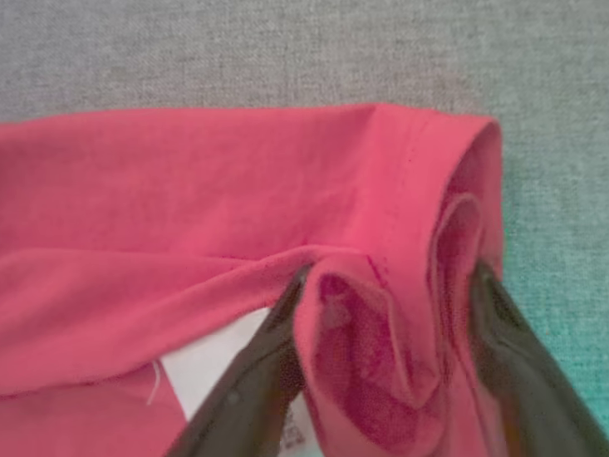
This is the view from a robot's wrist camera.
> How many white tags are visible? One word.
One
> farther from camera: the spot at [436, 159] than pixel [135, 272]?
no
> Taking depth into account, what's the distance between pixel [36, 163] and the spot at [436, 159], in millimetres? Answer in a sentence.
It's about 101 mm.
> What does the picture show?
A close-up of dark gripper fingers at a bunched fold of pinkish-red fabric with a white tag, lying on a grey-green textile surface.
